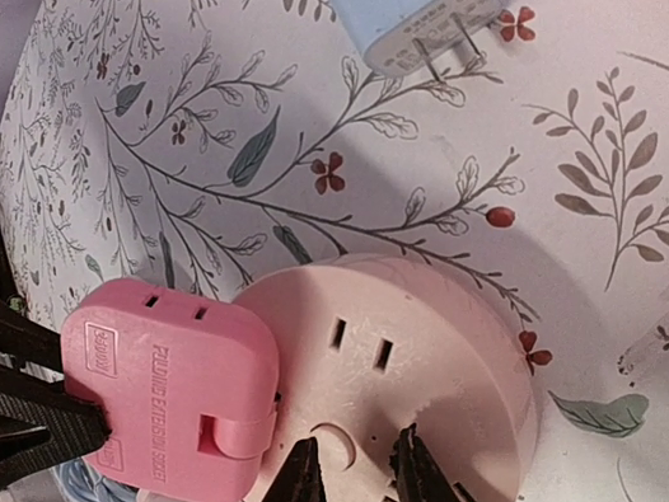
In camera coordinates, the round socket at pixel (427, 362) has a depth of 9.1 centimetres.
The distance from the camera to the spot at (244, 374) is 9.7 centimetres.
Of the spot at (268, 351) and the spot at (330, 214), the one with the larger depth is the spot at (330, 214).
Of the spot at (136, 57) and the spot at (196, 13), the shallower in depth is the spot at (196, 13).
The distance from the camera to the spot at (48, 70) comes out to 29.5 centimetres.
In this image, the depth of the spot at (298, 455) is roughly 8.3 centimetres.
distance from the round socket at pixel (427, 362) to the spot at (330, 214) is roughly 6.6 centimetres
